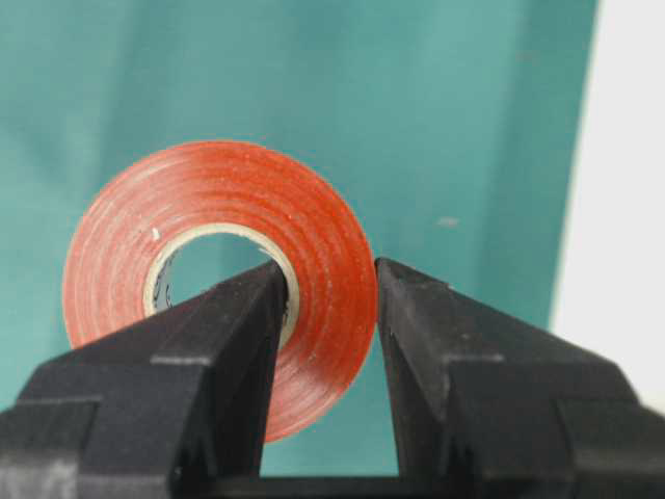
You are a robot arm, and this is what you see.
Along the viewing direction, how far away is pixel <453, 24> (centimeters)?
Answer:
25.4cm
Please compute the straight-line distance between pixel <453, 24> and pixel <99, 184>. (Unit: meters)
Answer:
0.142m
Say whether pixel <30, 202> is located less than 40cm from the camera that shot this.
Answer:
Yes
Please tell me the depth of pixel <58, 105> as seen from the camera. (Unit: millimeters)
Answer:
223mm
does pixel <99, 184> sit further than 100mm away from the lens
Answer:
Yes
